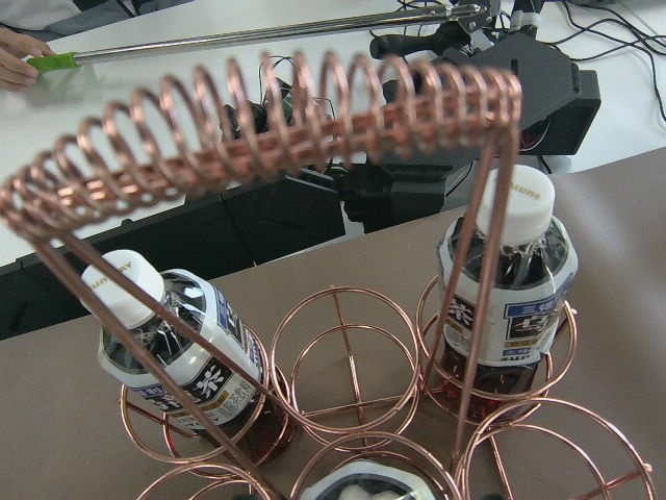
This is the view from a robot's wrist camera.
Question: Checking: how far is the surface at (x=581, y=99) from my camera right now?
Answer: 48.9 cm

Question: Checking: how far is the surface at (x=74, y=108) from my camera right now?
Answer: 76.3 cm

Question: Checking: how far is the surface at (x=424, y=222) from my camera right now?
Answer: 45.0 cm

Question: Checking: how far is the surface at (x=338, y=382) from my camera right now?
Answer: 38.2 cm

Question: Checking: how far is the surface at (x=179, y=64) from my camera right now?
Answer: 78.9 cm

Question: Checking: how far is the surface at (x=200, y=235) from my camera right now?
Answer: 45.7 cm

